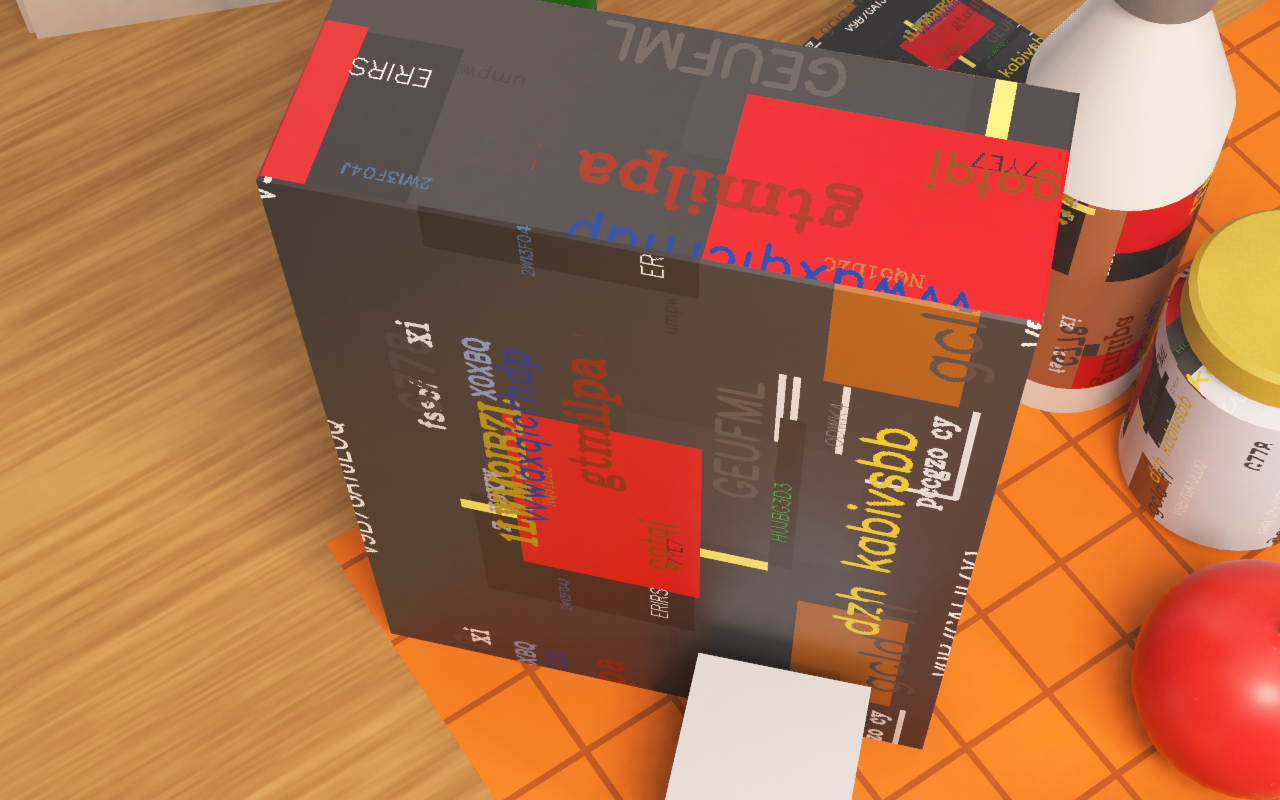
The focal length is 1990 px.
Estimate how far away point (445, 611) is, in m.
0.584
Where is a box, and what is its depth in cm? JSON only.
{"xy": [665, 334], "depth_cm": 42.8}
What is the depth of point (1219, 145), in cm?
54.6
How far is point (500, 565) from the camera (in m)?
0.548
